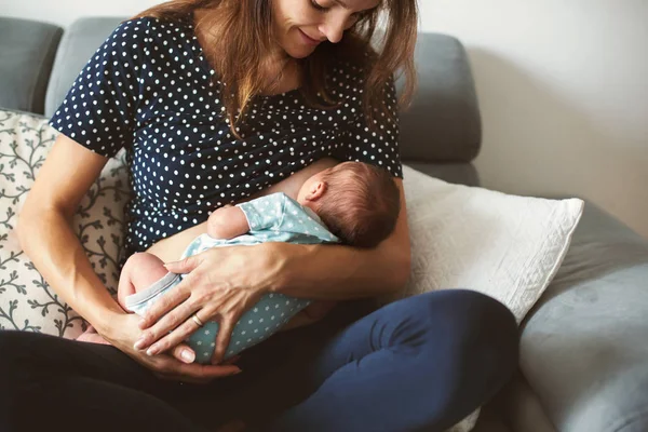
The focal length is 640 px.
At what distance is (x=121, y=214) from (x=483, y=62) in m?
1.19

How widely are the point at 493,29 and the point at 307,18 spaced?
3.13ft

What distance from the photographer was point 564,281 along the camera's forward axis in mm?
1297

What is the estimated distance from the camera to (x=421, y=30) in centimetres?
188

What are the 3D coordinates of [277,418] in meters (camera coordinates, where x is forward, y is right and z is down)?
(1.05, -0.08, 0.33)

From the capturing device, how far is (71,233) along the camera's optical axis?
1.20m

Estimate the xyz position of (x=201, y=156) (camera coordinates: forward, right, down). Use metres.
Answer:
(1.22, -0.23, -0.11)

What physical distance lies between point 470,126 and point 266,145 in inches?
26.5

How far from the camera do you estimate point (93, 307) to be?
1112mm

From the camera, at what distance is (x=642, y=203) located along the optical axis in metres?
2.14

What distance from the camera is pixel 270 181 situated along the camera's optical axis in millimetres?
1261

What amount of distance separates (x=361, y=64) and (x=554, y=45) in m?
0.83

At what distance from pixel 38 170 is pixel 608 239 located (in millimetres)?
1261

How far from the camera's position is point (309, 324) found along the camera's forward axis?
1239 mm

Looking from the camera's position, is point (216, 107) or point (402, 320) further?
point (216, 107)

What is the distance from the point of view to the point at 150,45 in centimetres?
120

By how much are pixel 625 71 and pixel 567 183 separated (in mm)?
383

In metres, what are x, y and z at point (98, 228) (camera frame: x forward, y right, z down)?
(1.28, -0.45, 0.02)

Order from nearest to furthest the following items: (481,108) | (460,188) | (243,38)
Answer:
(243,38) → (460,188) → (481,108)

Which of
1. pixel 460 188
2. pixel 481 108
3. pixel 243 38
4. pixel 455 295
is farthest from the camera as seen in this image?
pixel 481 108

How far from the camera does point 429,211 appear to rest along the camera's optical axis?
142 centimetres

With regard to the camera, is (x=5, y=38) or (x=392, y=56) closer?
(x=392, y=56)

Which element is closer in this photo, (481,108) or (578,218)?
(578,218)
